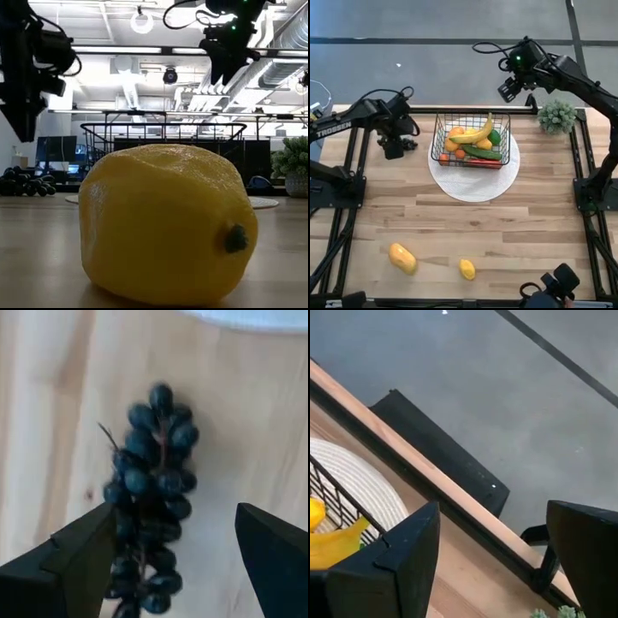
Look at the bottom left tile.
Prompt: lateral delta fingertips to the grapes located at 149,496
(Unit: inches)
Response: left by 0.6 in

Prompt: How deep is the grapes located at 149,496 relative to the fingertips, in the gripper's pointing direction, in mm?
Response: 70 mm

